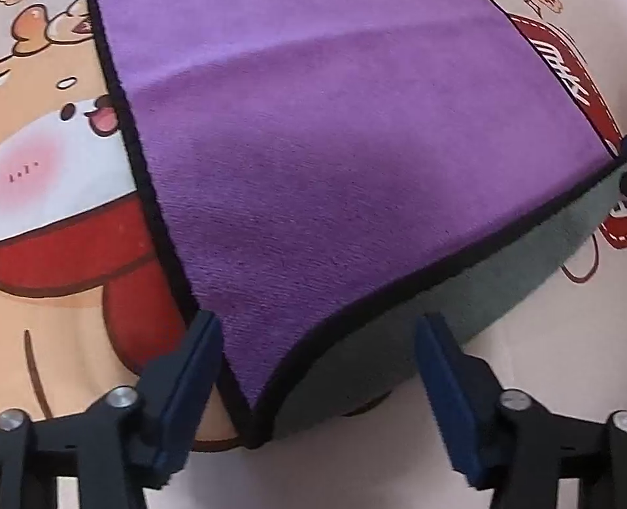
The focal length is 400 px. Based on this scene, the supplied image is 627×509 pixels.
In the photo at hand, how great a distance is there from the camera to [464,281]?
0.487 ft

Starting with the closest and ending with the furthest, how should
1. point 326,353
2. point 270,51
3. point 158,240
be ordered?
point 326,353 → point 158,240 → point 270,51

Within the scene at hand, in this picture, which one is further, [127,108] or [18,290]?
[127,108]

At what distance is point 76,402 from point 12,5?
0.246 meters

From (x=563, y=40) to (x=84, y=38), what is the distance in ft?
1.249

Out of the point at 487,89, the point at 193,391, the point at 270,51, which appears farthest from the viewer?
the point at 487,89

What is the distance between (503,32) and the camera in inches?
9.61

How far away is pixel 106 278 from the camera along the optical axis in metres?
0.142

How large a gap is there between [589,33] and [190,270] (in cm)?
44.1

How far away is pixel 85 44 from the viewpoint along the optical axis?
0.171 m

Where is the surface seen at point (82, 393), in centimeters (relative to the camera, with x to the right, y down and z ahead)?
(-8.5, 5.4, 12.6)

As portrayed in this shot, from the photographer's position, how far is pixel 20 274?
133 mm

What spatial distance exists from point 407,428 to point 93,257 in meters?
0.141

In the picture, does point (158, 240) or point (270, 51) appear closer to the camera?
point (158, 240)

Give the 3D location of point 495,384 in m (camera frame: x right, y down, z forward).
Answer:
(0.043, 0.032, 0.085)

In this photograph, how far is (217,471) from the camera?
129 mm

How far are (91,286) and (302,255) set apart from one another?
85 mm

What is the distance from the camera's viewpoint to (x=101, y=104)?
0.163 metres

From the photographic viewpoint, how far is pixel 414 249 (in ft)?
0.555

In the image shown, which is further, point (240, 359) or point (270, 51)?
point (270, 51)

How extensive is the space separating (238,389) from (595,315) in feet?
0.632

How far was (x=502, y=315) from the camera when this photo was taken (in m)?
0.169

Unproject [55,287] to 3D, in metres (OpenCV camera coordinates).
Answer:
(-0.101, 0.015, 0.135)
